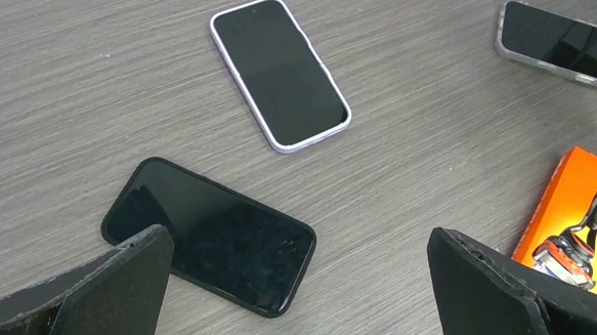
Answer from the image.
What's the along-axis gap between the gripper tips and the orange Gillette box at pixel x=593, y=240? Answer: Looks like 11 centimeters.
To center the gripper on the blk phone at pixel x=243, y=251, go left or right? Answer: The answer is left.
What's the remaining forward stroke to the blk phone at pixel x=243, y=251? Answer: Approx. 9 centimeters.
